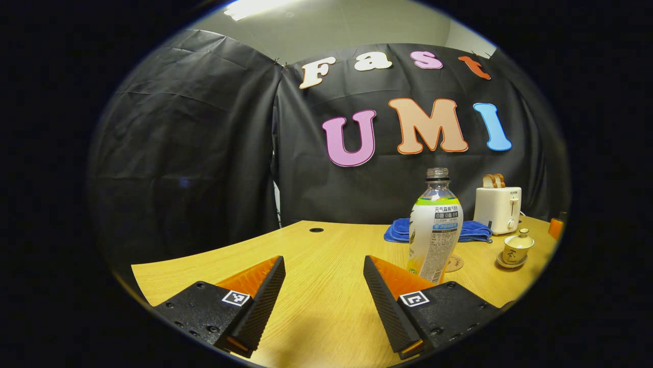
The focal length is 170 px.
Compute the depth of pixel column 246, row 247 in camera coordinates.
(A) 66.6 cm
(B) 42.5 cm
B
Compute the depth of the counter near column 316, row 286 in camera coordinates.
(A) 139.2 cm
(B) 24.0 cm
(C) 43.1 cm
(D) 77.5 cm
B
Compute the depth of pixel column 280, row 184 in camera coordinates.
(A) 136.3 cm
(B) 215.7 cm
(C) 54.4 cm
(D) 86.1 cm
D
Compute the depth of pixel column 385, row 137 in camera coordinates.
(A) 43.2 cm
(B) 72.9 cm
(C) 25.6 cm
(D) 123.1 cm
B
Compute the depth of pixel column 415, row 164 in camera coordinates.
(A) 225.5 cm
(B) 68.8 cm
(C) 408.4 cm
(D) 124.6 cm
B
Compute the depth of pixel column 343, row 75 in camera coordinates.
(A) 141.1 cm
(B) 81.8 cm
B
